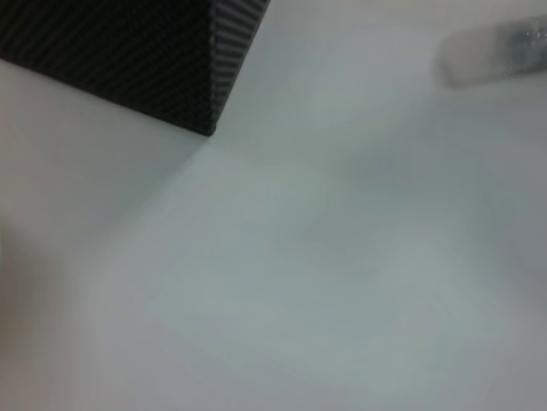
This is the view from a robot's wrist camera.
### I want the depth gap: how far behind the surface at column 210, row 20 is the surface at column 149, row 365? In meters, please.
0.033

### What's the distance to the surface at column 471, row 312 from the camera position? In meters, please.
0.207

### need distance the surface at column 210, row 20 to the surface at column 149, row 365
In meters, please.
0.090

### What distance is there between the surface at column 471, row 312 and the surface at column 453, row 370? In meters, please.
0.017

### Need depth of the surface at column 461, row 144 from the camera. In meters, please.
0.223

### Who's farther from the camera here, the surface at column 453, row 370 or the surface at column 164, row 29?
surface at column 453, row 370

### Quick one: depth of the surface at column 362, row 145? In meters, please.
0.222

### Distance of the surface at column 164, row 29 relative to the surface at column 362, row 145? In meters, please.
0.073

